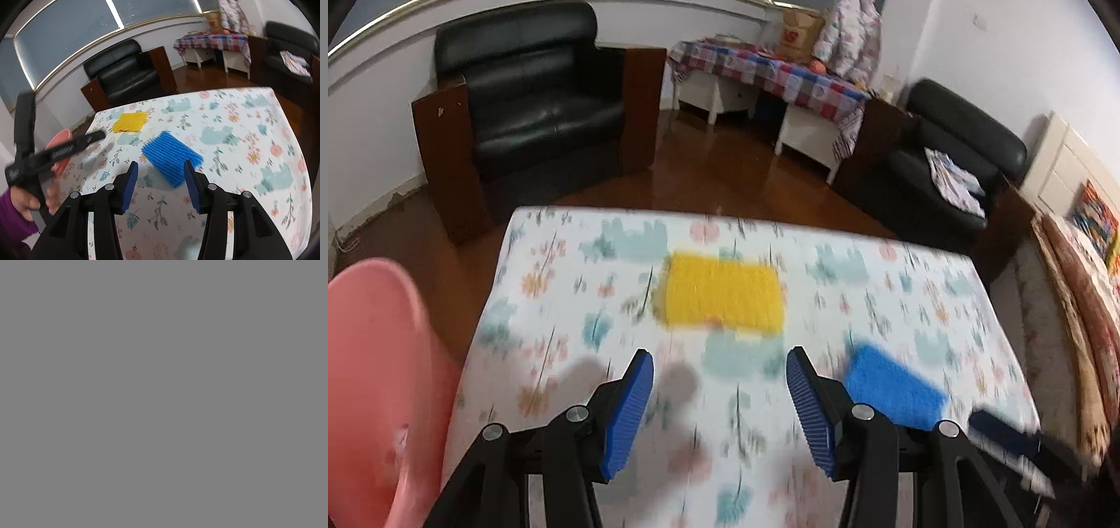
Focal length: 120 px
How far does the spot at pixel [263, 129] sit from the spot at pixel [92, 221] (centimeters)? No need to be exact. -> 32 centimeters
Let me know the depth of the spot at pixel [263, 129]. (in centimeters) No need to be exact. -> 15 centimeters
What depth would a depth sensor at the camera report for the spot at pixel [221, 159] (centimeters)? No need to be exact. -> 15 centimeters
ok so the spot at pixel [226, 135] and the spot at pixel [59, 150], which one is further away from the camera in this shot -> the spot at pixel [226, 135]
